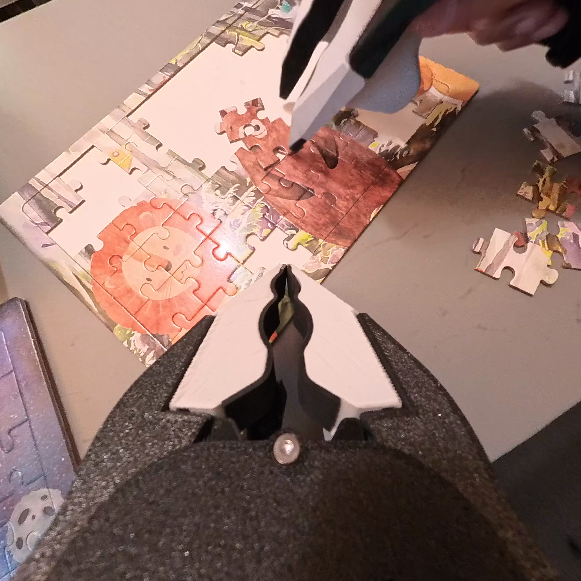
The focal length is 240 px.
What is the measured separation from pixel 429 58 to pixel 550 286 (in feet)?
0.631

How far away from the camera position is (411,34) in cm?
11.5

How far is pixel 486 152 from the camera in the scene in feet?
0.556

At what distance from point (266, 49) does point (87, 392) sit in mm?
287

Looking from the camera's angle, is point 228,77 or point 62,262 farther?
point 228,77

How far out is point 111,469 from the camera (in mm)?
52

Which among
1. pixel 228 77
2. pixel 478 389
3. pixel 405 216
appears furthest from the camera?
pixel 228 77

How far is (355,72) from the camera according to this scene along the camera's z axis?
0.113 metres

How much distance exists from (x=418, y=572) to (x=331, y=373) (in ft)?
0.133

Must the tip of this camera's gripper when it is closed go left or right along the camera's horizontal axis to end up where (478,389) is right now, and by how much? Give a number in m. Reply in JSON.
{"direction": "right", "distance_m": 0.103}

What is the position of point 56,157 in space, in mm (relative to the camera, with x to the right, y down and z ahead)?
(-180, -102, 187)

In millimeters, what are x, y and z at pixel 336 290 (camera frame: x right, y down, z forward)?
(29, 0, 151)

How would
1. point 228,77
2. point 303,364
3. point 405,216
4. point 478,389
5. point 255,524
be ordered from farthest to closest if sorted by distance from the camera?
point 228,77, point 405,216, point 478,389, point 303,364, point 255,524

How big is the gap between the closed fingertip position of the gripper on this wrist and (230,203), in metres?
0.065

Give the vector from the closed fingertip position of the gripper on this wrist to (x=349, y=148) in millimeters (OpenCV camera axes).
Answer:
(43, -88, 23)

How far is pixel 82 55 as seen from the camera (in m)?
0.213

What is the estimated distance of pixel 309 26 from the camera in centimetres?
14.2

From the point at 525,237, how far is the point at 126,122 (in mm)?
297

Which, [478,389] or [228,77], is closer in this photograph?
[478,389]

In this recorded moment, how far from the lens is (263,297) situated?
105 mm

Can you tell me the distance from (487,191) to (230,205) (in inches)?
6.83

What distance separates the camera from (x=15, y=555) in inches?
4.76

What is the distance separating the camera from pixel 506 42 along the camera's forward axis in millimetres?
133

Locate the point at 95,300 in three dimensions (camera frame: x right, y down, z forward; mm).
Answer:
(-126, 7, 157)

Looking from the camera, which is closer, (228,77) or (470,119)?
(470,119)

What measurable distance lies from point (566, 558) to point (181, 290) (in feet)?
0.720

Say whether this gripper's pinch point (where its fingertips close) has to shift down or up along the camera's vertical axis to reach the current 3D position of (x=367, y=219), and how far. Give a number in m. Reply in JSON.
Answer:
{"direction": "up", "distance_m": 0.033}
